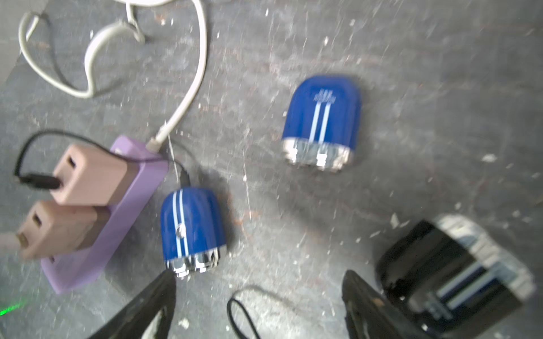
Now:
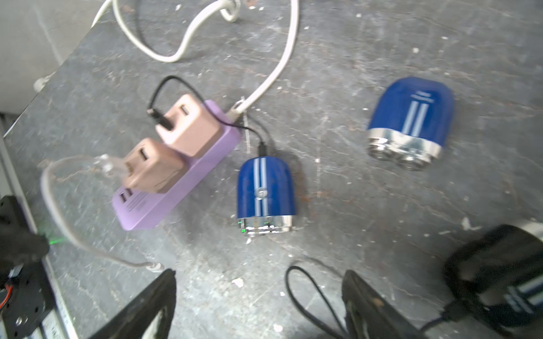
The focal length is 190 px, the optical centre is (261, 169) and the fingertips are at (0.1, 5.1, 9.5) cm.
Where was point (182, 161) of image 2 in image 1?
[95, 212]
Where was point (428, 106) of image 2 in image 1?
[330, 107]
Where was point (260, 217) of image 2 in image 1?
[184, 257]
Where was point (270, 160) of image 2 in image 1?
[191, 191]
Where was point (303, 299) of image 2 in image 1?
[248, 331]
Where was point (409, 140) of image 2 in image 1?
[318, 147]
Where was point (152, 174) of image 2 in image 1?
[53, 238]
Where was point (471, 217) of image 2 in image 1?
[399, 213]
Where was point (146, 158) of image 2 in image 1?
[41, 224]
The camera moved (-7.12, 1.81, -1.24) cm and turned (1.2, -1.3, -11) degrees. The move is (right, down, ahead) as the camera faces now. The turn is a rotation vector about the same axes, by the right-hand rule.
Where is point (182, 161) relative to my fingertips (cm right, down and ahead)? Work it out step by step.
Match in image 1: (95, 212)
Lens distortion: small
With the camera's turn undone = (95, 212) rotated by (-1.2, 1.3, 11) degrees = (97, 184)
Disparity in x = 97 - 182 = -85 px
Pixels from centre = 97 - 261 = -164 px
Depth = (focal length · move right - pixels from centre · move ahead) / disparity = (190 · (-7.12) - (-164) · (-1.24)) / (-85) = (-1352.8 - 203.36) / (-85) = -1556.16 / (-85) = 18.3 cm
Right of the camera = (x - centre x) · depth / focal length = (182 - 261) · 18.3 / 190 = -7.6 cm
Down from the camera = (y - centre y) · depth / focal length = (161 - 169) · 18.3 / 190 = -0.8 cm
From the fingertips = (right, down, depth) - fingertips = (-7.6, -0.8, 18.3) - (0.1, 5.1, 9.5) = (-7.7, -5.9, 8.8) cm
Between the fingers? no
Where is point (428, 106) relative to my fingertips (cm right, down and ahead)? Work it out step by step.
Match in image 1: (330, 107)
Lens distortion: small
With the camera's turn undone = (330, 107) rotated by (-1.2, 1.3, 11) degrees = (345, 126)
Disparity in x = 345 - 428 = -83 px
Pixels from centre = 345 - 261 = 84 px
Depth = (focal length · move right - pixels from centre · move ahead) / disparity = (190 · (-7.12) - 84 · (-1.24)) / (-83) = (-1352.8 - (-104.16)) / (-83) = -1248.64 / (-83) = 15.0 cm
Right of the camera ≈ 13.2 cm
Down from the camera ≈ -4.7 cm
From the fingertips = (right, down, depth) - fingertips = (13.2, -4.7, 15.0) - (0.1, 5.1, 9.5) = (13.1, -9.8, 5.5) cm
Between the fingers? no
